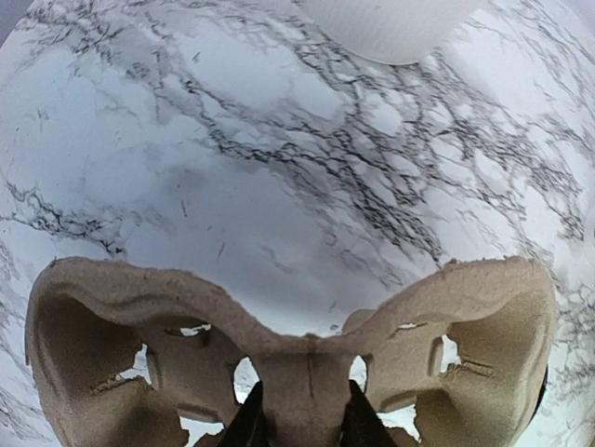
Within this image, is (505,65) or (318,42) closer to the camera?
(318,42)

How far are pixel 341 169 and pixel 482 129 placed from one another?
11.9 centimetres

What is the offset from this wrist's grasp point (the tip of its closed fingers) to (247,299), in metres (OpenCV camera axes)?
(-0.031, -0.016, 0.071)

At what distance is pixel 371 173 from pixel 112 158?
15.1cm

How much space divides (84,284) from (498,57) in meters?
0.31

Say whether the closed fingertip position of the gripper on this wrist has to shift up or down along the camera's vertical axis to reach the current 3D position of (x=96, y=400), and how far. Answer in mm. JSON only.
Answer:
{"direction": "down", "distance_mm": 19}

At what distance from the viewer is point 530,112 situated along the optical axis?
210mm

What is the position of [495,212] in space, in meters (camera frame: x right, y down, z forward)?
(0.138, -0.012, 0.196)

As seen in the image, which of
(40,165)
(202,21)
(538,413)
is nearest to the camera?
(40,165)

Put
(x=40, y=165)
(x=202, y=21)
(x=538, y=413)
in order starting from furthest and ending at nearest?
(x=538, y=413) > (x=202, y=21) > (x=40, y=165)

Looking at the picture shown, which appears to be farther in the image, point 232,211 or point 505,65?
point 505,65

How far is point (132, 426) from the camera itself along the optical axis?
4.36 inches

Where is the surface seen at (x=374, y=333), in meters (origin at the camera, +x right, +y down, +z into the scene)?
(0.017, 0.025, 0.072)

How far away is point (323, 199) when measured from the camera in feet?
0.57

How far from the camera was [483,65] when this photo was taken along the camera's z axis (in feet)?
0.66

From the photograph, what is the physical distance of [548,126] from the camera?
8.42 inches

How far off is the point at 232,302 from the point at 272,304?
0.314ft

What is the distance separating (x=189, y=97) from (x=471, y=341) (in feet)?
0.63

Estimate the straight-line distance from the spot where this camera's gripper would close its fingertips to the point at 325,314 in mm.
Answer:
79

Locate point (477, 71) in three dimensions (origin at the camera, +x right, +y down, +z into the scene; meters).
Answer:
(0.137, -0.125, 0.200)

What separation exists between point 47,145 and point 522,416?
0.29 m

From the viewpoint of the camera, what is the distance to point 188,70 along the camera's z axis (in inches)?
6.41

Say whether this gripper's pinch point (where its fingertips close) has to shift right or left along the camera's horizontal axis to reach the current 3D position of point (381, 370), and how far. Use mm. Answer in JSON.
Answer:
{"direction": "right", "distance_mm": 30}

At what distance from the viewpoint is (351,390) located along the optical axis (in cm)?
8.2

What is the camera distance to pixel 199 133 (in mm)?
163

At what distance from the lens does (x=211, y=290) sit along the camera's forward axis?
0.07m

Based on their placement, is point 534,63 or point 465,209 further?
point 534,63
